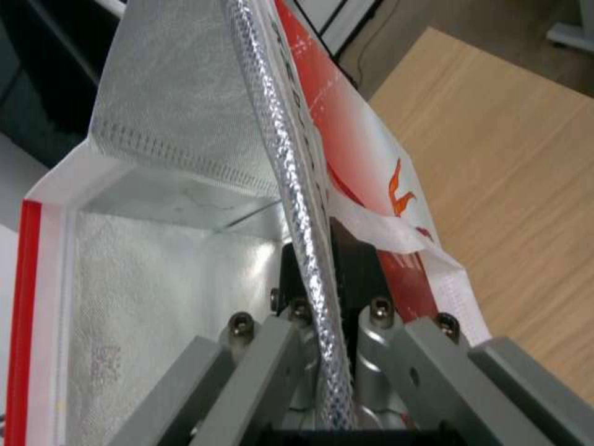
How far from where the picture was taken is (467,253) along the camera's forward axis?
368 mm

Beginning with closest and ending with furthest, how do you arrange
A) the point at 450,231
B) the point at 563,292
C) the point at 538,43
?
the point at 563,292 → the point at 450,231 → the point at 538,43

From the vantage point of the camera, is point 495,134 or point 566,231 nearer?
point 566,231

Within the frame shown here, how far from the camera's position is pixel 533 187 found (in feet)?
1.124

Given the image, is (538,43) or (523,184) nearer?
(523,184)

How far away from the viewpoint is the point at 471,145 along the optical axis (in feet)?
1.396

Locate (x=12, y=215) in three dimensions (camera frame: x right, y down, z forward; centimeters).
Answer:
(-62.0, -1.4, 64.2)

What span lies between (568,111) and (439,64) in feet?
0.778

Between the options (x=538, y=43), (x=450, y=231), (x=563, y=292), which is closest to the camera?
(x=563, y=292)

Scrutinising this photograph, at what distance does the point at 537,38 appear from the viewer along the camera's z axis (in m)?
1.294

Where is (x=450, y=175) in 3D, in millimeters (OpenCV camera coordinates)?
(218, -52, 433)

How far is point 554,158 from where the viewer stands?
338mm

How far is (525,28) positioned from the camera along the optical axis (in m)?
1.366

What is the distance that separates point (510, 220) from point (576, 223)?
0.192 ft

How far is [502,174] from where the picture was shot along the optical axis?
0.375 metres

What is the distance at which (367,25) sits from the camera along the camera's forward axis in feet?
8.400

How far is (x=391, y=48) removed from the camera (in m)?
2.116

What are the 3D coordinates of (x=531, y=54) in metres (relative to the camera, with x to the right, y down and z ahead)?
(0.998, -0.545, 1.280)

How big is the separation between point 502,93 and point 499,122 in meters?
0.041

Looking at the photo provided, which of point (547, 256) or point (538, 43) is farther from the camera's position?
point (538, 43)

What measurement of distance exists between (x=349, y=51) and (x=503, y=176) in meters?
2.459

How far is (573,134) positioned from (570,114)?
24 millimetres

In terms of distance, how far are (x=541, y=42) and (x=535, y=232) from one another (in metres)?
1.361
